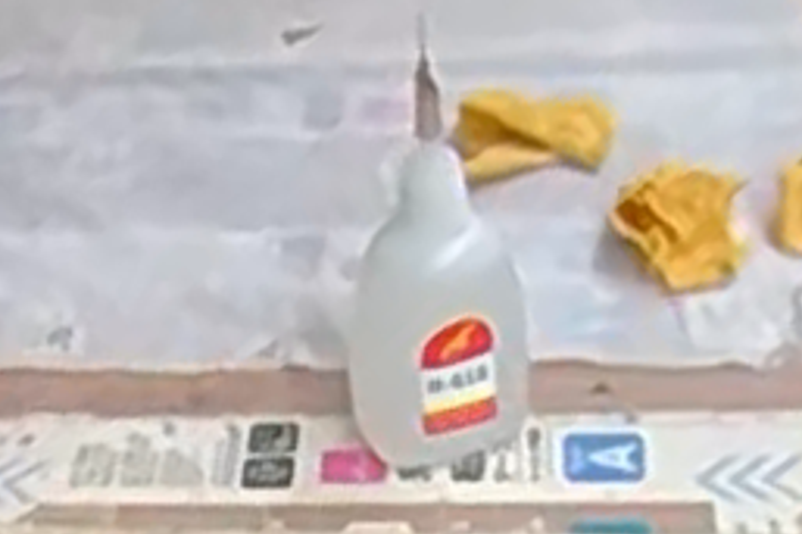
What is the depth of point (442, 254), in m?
0.46
